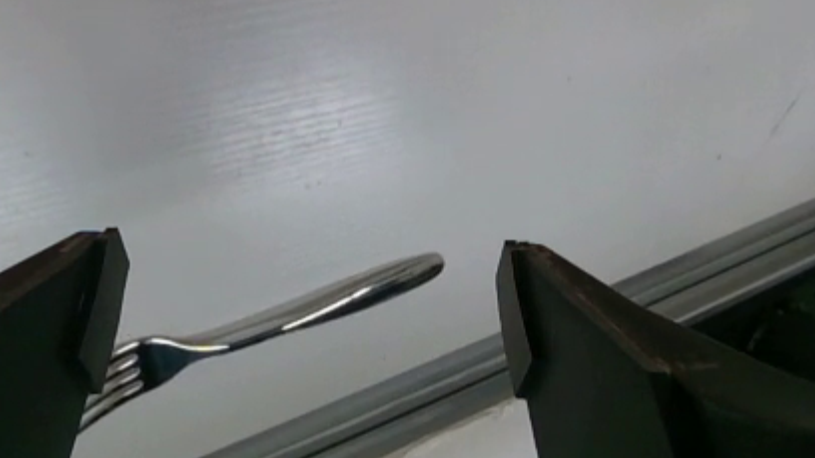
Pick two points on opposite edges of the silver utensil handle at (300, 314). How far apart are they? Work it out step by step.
Physical size ≈ 12.0 cm
Opposite edges: (209, 348), (443, 261)
Apparent size = √((443 − 209)² + (348 − 261)²) = 250 px
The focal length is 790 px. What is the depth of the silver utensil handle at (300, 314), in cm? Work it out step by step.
Depth = focal length × physical size ÷ apparent size = 790 × 12.0 ÷ 250 = 37.9 cm
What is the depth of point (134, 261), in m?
0.308
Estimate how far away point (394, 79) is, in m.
0.333
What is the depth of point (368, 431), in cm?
40.9
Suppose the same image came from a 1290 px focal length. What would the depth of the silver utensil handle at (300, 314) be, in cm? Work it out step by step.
Depth = focal length × physical size ÷ apparent size = 1290 × 12.0 ÷ 250 = 61.9 cm
